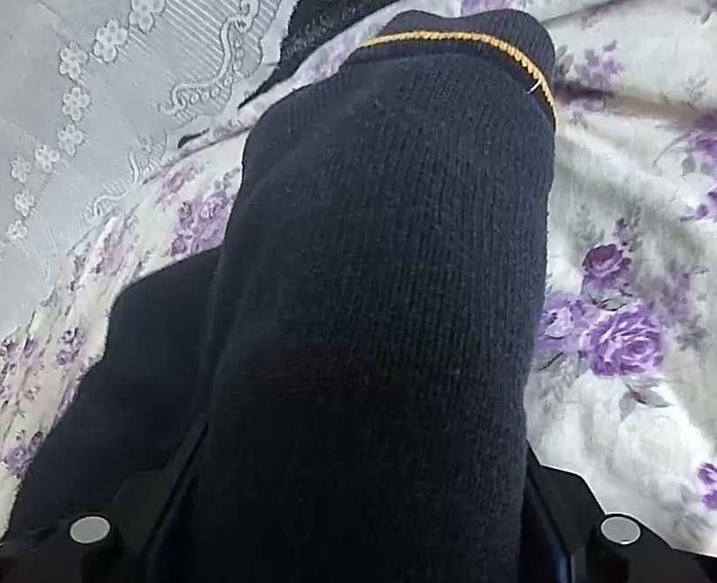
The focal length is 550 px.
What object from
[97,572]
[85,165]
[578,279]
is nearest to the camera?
[97,572]

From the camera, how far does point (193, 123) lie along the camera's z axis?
0.550m

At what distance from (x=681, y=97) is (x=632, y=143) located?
0.022 m

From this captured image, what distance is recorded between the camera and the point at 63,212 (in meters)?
0.677

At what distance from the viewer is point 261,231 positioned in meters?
0.116

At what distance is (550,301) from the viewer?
140mm

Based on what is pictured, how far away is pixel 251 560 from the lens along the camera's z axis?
0.071 metres

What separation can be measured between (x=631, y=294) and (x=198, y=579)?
113mm

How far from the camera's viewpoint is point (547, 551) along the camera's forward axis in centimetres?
7.7

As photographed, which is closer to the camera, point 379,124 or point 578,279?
point 379,124

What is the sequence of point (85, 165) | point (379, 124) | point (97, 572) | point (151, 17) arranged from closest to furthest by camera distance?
point (97, 572) < point (379, 124) < point (151, 17) < point (85, 165)

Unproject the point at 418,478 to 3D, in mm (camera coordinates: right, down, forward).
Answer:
(9, 27, 77)

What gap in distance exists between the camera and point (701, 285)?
0.108m

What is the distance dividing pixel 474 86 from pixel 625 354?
0.240 feet

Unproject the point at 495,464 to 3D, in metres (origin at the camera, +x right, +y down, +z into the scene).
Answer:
(0.022, 0.028, 0.083)

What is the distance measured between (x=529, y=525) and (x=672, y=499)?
3.2cm

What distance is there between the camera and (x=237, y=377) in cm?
9.2

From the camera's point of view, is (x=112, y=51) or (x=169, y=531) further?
(x=112, y=51)

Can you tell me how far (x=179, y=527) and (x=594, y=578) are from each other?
0.066 meters

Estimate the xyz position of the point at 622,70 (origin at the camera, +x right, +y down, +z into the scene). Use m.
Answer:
(0.083, -0.069, 0.147)

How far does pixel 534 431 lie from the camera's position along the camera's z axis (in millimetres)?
121

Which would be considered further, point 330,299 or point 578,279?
point 578,279

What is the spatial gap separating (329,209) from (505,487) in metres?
0.060
